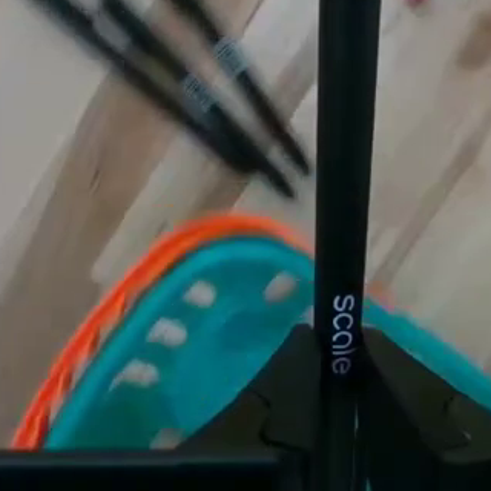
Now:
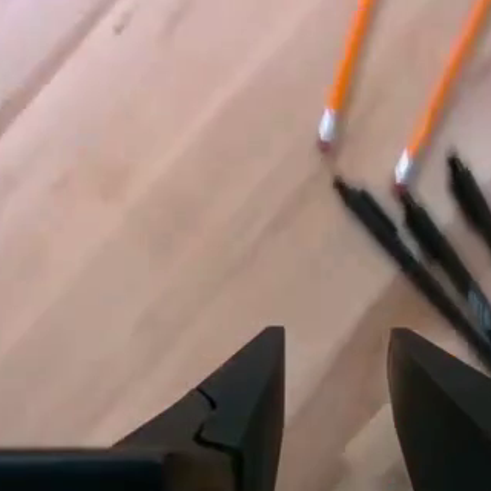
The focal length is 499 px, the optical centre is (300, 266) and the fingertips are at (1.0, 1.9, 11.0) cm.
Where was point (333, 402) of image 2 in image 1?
[68, 226]
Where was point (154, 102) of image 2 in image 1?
out of view
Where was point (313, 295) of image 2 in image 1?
[20, 111]
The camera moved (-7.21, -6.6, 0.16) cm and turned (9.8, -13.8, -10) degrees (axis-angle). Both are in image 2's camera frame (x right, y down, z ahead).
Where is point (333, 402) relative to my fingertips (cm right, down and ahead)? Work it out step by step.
Match in image 1: (68, 226)
Lens distortion: small
With the camera's turn undone = (68, 226) rotated by (-9.8, 13.8, 10) degrees = (204, 285)
Disparity in x = 204 - 333 = -129 px
Pixels from centre = 204 - 300 = -96 px
Depth = (focal length * move right - pixels from centre * move ahead) / disparity = (499 * (-7.21) - (-96) * 0.16) / (-129) = (-3597.79 - (-15.36)) / (-129) = -3582.43 / (-129) = 27.8 cm
Right of the camera = (x - centre x) * depth / focal length = (333 - 300) * 27.8 / 499 = 1.8 cm
Down from the camera = (y - centre y) * depth / focal length = (402 - 266) * 27.8 / 499 = 7.6 cm
Offset = (right, down, depth) - fingertips = (1.8, 7.6, 27.8) - (1.0, 1.9, 11.0) = (0.8, 5.7, 16.8) cm
Would the fingertips close on that exact spot? no
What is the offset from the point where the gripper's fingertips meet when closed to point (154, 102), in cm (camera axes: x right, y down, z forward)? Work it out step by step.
Match in image 1: out of view, so can't triangulate
Depth ~ 28.4 cm
Right of the camera ~ -8.4 cm
Down from the camera ~ -9.5 cm
Offset = (right, down, depth) - fingertips = (-8.4, -9.5, 28.4) - (1.0, 1.9, 11.0) = (-9.4, -11.4, 17.4) cm
Would the fingertips close on that exact spot? no
